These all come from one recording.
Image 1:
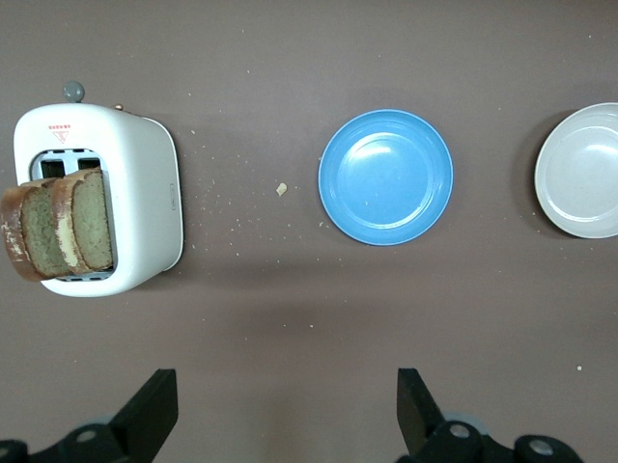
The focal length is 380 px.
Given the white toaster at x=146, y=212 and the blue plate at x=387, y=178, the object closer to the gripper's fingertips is the white toaster.
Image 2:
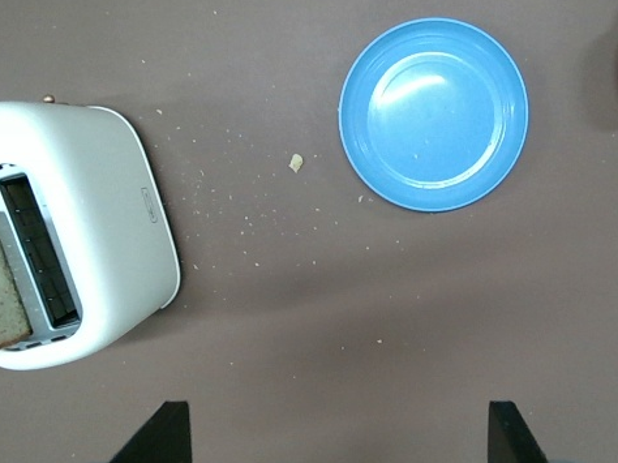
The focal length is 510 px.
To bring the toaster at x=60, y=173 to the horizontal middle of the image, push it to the right.
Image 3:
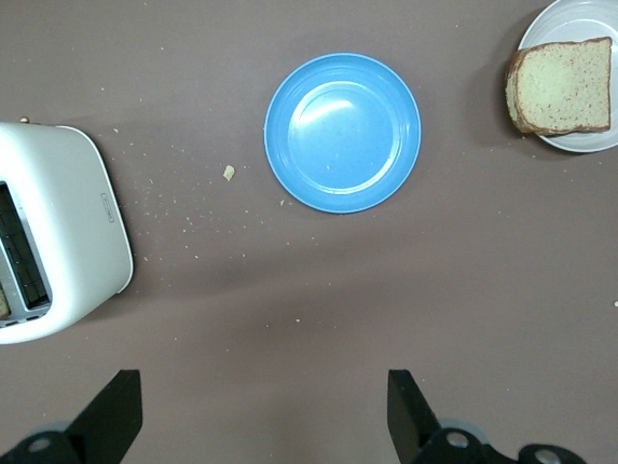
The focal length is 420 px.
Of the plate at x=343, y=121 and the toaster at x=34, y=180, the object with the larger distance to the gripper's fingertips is the plate.
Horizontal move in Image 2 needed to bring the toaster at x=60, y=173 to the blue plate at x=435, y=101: right.
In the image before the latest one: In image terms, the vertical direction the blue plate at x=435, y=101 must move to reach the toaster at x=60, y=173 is down.
